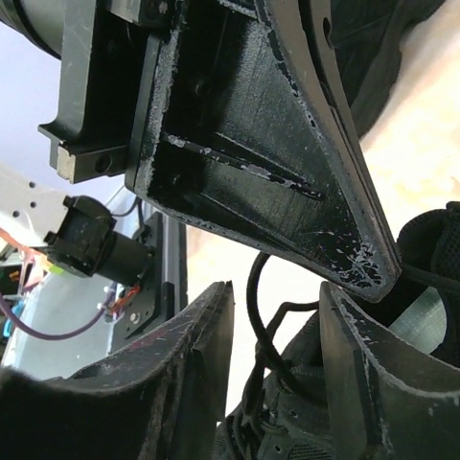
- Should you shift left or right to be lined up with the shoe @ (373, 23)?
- right
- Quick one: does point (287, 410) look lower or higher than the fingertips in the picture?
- lower
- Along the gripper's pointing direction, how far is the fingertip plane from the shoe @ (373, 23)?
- 30.0 centimeters
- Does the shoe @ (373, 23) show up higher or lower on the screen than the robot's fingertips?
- higher
